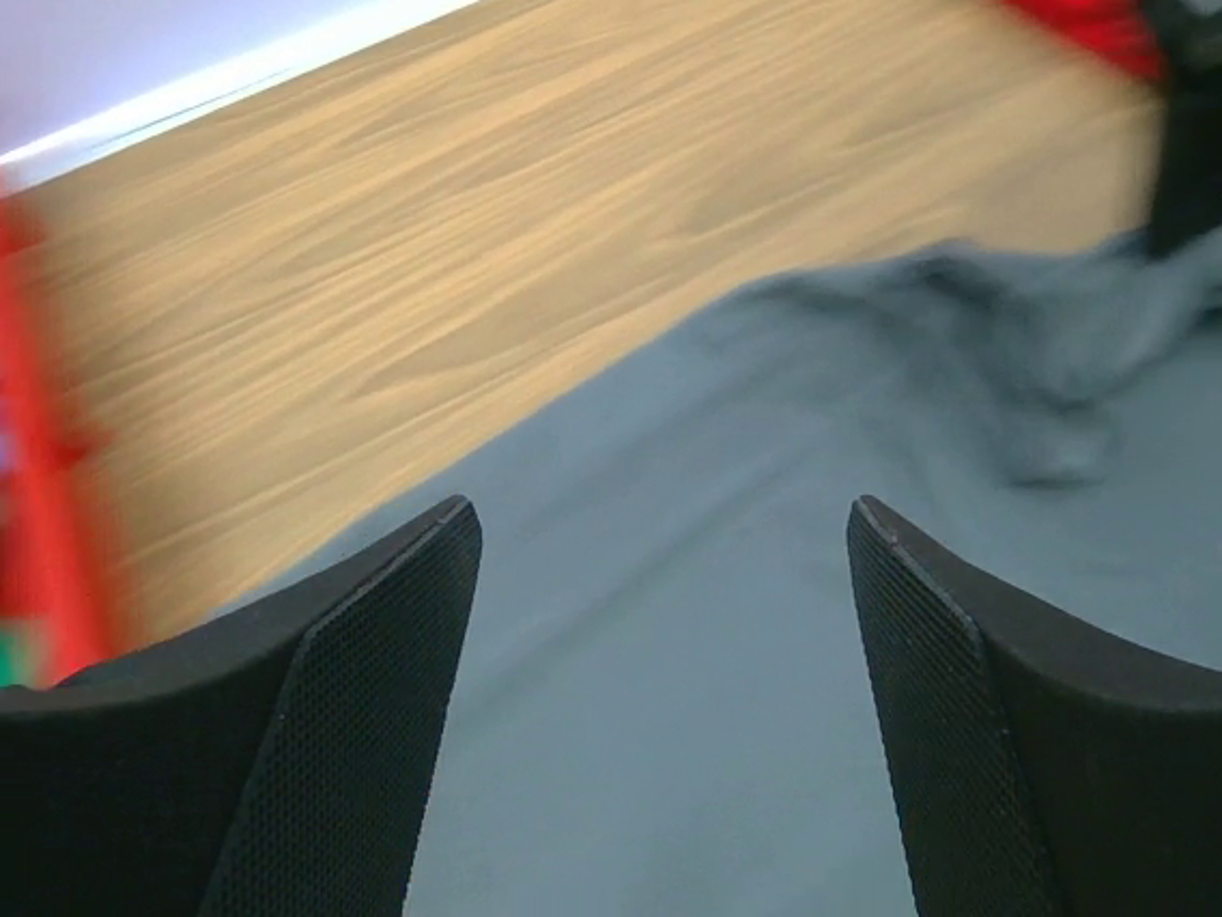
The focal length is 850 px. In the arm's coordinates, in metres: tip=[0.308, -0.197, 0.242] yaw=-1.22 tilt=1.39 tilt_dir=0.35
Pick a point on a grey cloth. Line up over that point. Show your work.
Grey cloth: pixel (661, 739)
Where the gripper would land: (686, 728)
Offset right in the picture ≈ -0.010 m
Offset up in the picture ≈ -0.004 m
Picture right, in the arm's axes = (cos(yaw), sin(yaw)) = (cos(-1.22), sin(-1.22)) = (0.344, -0.939)
Picture up, in the arm's axes = (-sin(yaw), cos(yaw)) = (0.939, 0.344)
Move = offset right × picture right + offset up × picture up = -0.010 × (0.344, -0.939) + (-0.004) × (0.939, 0.344) = (-0.007, 0.008) m
Goal = tip + move = (0.308, -0.197) + (-0.007, 0.008) = (0.301, -0.189) m
Distance to move = √((-0.007)² + 0.008²) = 0.011 m
Lined up already (within 0.02 m)? 0.011 < 0.02, so yes
